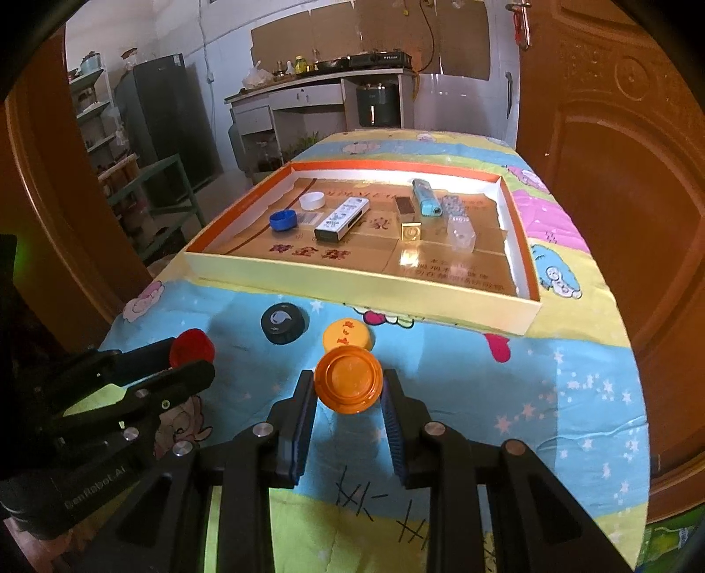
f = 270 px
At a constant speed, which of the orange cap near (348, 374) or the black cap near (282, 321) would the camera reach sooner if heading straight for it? the orange cap
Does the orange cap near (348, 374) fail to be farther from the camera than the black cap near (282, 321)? yes
